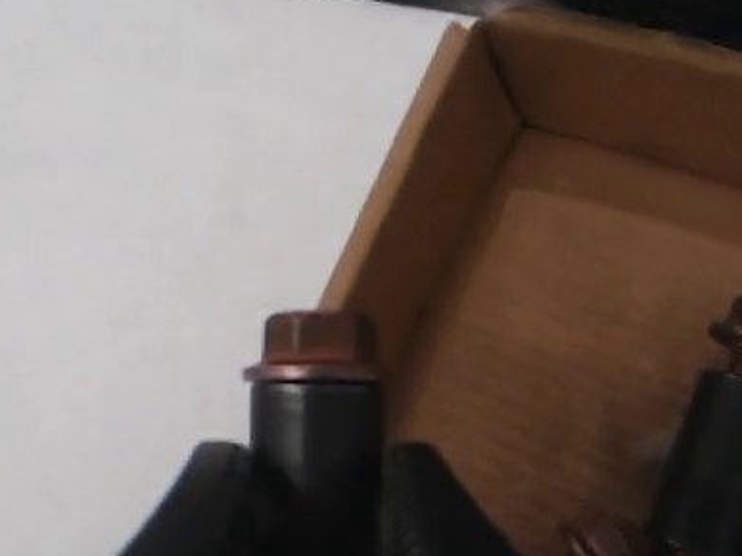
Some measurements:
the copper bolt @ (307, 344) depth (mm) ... 111
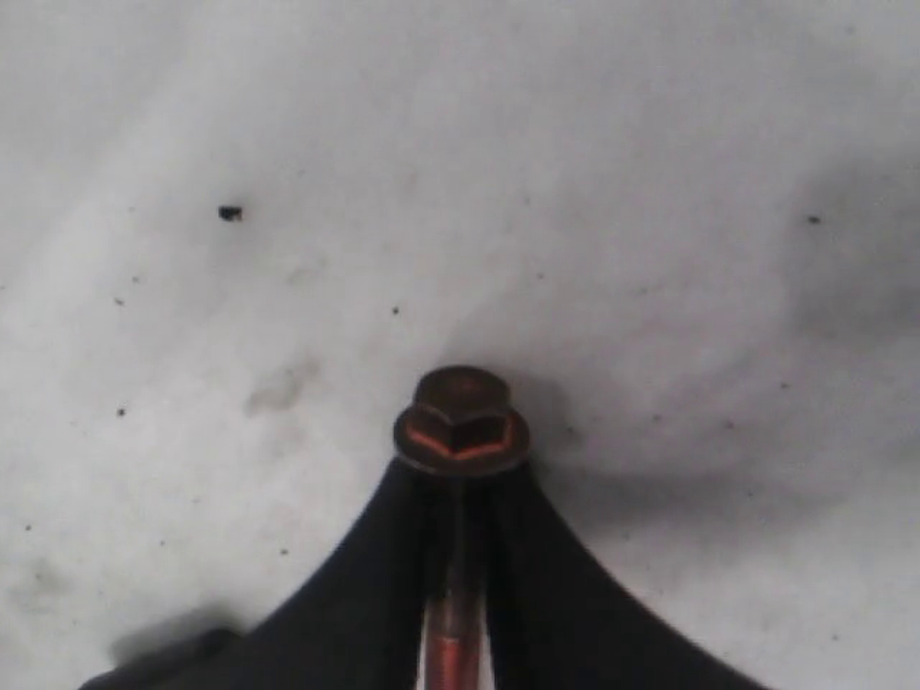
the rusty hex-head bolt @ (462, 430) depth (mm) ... 103
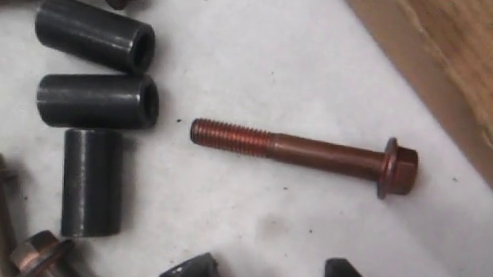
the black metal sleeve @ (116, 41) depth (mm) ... 141
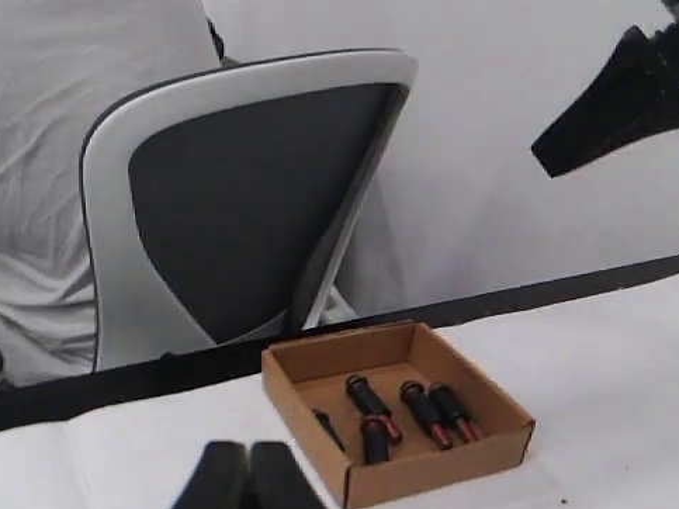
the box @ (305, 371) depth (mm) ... 609
